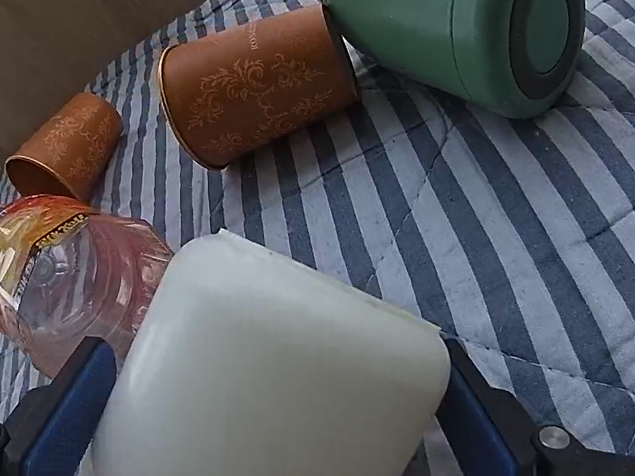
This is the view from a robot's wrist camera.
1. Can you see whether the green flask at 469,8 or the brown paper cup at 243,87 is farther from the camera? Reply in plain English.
The brown paper cup, I'd say.
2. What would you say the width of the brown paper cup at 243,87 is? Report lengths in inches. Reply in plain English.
Just about 2.3 inches.
